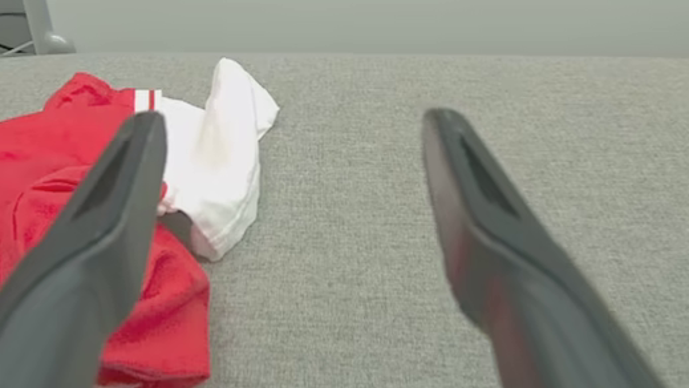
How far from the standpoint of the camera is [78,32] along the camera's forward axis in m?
0.71

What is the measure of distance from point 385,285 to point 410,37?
1.498 feet

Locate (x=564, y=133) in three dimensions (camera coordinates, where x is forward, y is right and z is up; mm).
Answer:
(385, 125, 36)

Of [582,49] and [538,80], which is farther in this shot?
[582,49]

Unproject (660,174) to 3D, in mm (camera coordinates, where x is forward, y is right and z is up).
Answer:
(357, 162, 12)

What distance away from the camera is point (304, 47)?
0.71 metres

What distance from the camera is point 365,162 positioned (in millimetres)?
355

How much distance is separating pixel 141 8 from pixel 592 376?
2.302ft

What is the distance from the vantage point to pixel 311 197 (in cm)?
33.2

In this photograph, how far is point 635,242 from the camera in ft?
1.04

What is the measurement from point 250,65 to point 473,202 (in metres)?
0.39

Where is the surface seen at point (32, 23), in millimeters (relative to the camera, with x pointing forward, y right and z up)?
(703, -366, 197)

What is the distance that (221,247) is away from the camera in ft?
0.96

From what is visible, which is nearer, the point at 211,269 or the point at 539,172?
the point at 211,269

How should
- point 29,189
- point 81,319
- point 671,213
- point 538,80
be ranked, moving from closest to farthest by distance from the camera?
point 81,319
point 29,189
point 671,213
point 538,80

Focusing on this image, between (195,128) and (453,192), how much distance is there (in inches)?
11.24

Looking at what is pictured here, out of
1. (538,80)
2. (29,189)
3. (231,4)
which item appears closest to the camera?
(29,189)

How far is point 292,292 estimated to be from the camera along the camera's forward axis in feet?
0.95

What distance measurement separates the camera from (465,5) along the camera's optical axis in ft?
2.19

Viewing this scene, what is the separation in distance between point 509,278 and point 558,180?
0.940ft

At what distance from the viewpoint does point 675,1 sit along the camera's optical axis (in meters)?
0.66

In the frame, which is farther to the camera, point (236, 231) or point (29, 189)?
point (236, 231)

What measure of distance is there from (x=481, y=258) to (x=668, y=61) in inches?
18.29
